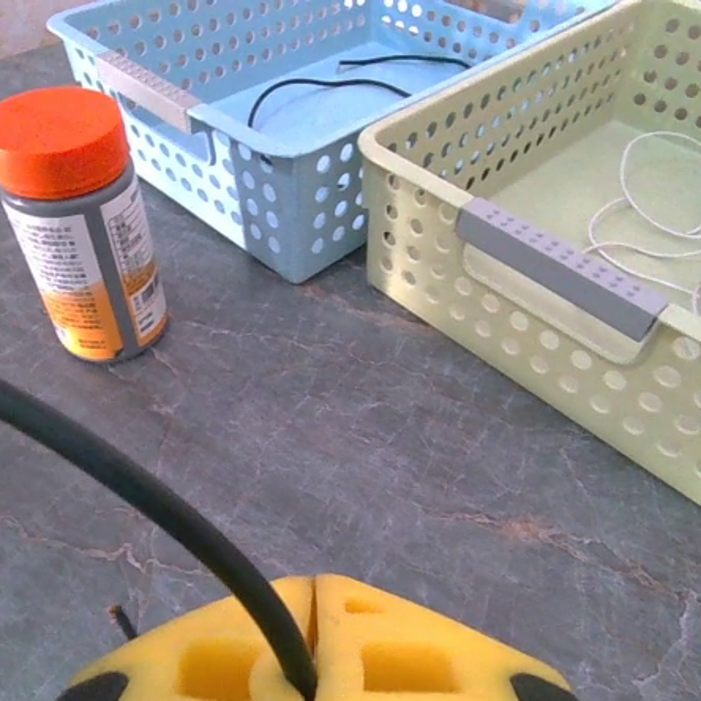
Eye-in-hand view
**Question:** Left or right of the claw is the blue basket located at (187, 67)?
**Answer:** left

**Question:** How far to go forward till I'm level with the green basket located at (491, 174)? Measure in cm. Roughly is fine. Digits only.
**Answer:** 31

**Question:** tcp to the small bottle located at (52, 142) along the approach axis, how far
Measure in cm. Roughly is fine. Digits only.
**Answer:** 16

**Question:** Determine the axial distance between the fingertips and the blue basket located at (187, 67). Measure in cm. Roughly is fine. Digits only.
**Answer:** 40

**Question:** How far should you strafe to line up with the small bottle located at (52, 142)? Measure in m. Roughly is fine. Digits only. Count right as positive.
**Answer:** -0.09

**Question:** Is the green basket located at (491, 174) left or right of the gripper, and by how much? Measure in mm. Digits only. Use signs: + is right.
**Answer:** 102

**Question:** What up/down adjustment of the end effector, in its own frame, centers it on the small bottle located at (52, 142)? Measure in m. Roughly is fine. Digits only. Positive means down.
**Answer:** -0.05

